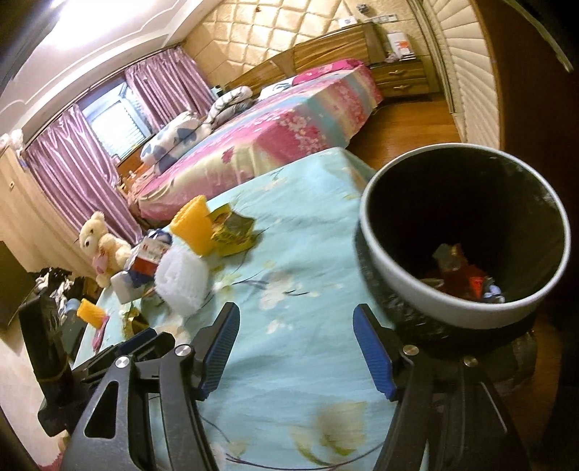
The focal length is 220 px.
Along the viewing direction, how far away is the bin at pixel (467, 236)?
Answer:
19.4 centimeters
